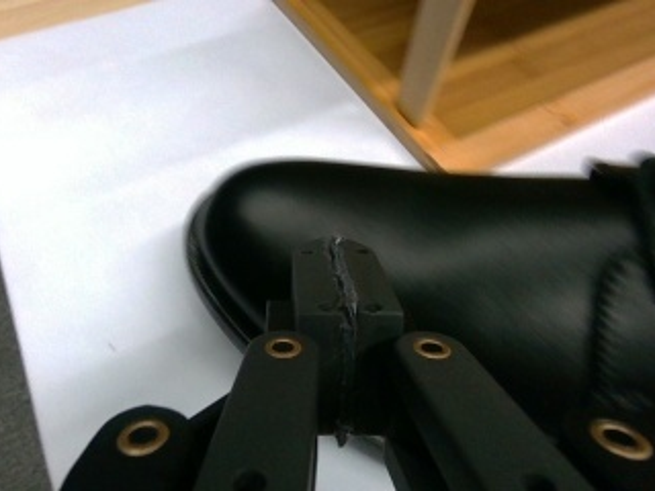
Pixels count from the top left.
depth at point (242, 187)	15.1 cm
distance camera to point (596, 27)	29.6 cm
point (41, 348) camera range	16.3 cm
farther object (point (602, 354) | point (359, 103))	point (359, 103)
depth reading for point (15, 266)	17.9 cm
